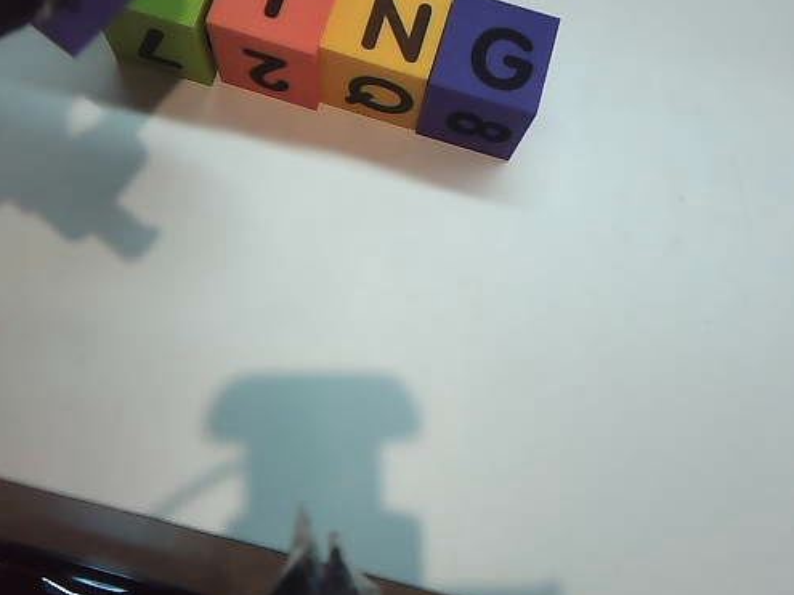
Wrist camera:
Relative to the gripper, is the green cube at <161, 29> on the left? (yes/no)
Yes

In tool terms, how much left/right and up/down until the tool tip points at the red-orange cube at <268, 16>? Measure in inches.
2.0 left / 0.4 up

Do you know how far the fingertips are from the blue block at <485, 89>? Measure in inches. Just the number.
10.6

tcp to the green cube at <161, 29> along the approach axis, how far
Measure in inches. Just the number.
10.9

